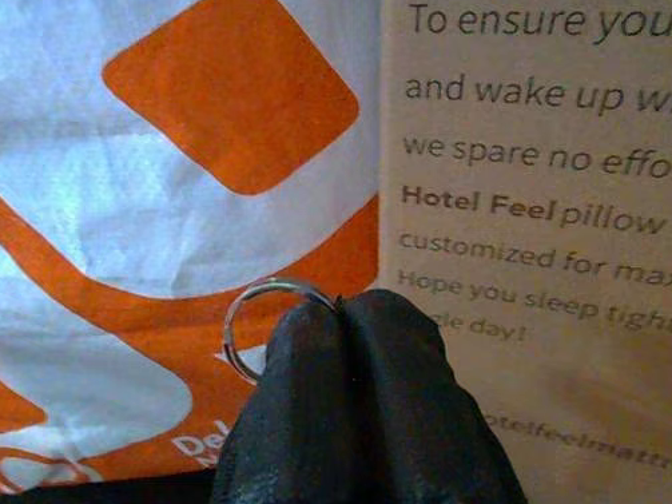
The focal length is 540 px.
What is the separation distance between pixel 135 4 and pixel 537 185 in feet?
0.426

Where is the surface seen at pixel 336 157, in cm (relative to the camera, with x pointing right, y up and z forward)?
(0.0, 3.6, 20.7)

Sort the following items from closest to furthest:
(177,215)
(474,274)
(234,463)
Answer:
1. (234,463)
2. (474,274)
3. (177,215)

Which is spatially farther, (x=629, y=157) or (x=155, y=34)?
(x=155, y=34)

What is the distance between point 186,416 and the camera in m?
0.265

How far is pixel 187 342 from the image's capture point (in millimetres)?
237

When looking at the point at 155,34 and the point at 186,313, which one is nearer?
the point at 155,34

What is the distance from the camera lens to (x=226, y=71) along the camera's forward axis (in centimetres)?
18.3

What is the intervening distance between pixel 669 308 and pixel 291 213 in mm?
129

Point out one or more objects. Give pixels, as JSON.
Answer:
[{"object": "key ring", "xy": [271, 316]}]

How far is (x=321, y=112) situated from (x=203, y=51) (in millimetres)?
46

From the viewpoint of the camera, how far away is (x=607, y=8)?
100 mm

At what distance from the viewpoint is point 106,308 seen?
222mm

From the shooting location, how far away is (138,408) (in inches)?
10.29

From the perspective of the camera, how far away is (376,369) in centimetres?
7.3

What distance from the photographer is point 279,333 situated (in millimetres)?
86

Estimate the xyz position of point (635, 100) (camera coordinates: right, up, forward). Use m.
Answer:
(0.057, 0.029, 0.108)

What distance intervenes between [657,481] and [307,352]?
0.161 meters
